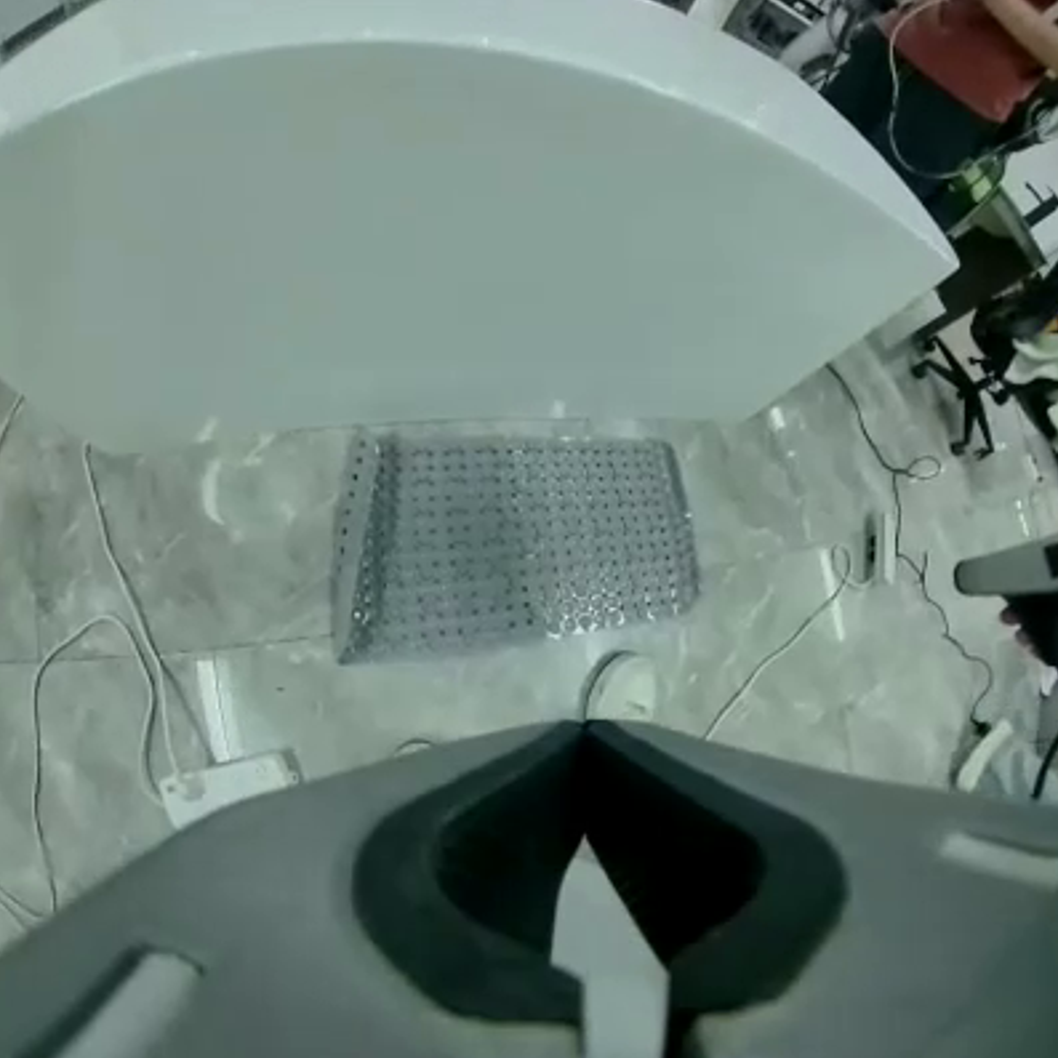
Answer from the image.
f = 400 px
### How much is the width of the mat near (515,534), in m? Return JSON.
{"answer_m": 0.362}

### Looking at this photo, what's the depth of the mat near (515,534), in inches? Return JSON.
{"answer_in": 26.3}

